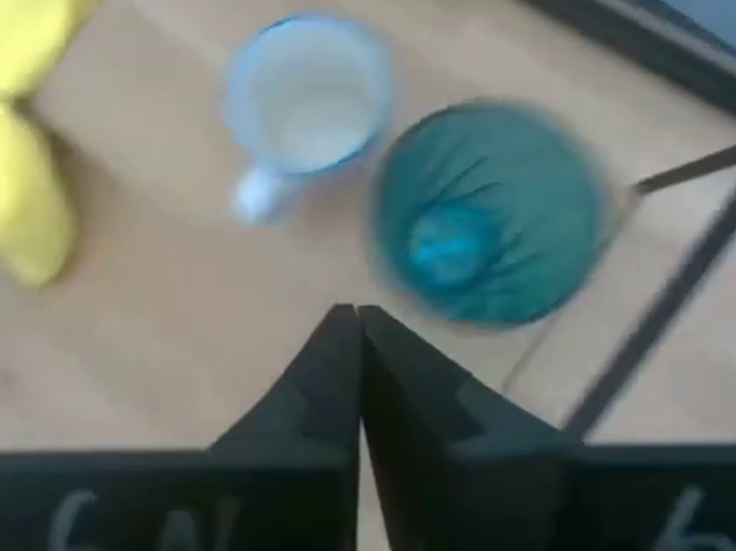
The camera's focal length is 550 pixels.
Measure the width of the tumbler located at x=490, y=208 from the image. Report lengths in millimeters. 160 mm.
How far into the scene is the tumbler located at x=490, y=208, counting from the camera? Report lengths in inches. 14.8 in.
